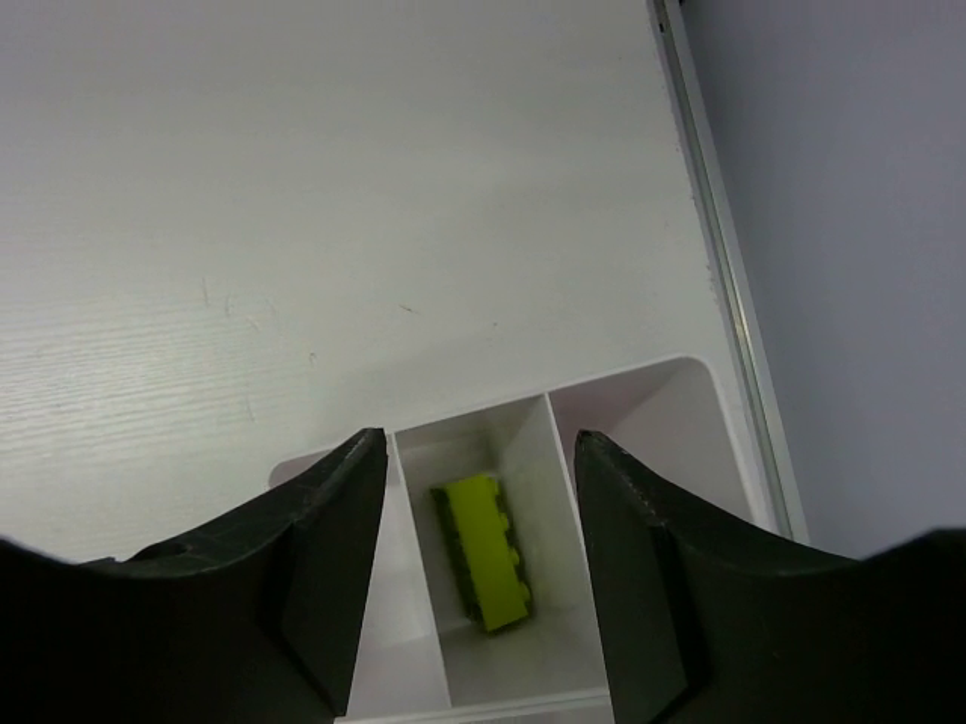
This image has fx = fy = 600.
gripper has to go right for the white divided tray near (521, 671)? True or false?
true
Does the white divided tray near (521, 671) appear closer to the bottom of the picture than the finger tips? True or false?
true
